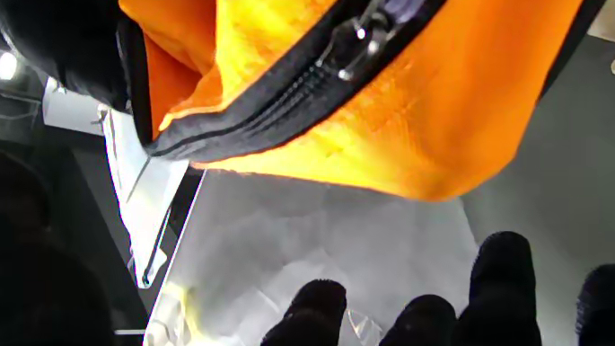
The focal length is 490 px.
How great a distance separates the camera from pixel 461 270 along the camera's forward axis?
678mm

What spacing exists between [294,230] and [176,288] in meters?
0.479

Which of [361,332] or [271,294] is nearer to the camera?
[361,332]

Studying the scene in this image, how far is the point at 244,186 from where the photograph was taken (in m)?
1.113

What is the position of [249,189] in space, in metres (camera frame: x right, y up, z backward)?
(-0.123, -0.033, -1.093)

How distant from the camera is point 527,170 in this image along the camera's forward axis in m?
0.629

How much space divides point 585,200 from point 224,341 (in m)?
0.791

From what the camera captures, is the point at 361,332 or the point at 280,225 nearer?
the point at 361,332

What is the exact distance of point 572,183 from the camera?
0.589 metres

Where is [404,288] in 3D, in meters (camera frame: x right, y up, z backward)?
(0.149, -0.175, -0.749)

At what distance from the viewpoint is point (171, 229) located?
1.659m

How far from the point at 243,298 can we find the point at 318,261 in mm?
242

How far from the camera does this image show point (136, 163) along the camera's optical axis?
186.7cm

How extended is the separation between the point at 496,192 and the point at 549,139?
0.323ft

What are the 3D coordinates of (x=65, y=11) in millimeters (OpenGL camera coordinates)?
(-105, 71, -221)

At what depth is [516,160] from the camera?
0.641 meters

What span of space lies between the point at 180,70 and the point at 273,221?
0.830m

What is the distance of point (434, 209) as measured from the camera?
0.717m

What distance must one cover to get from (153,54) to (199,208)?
1.087m

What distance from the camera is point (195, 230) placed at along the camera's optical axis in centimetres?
125.5
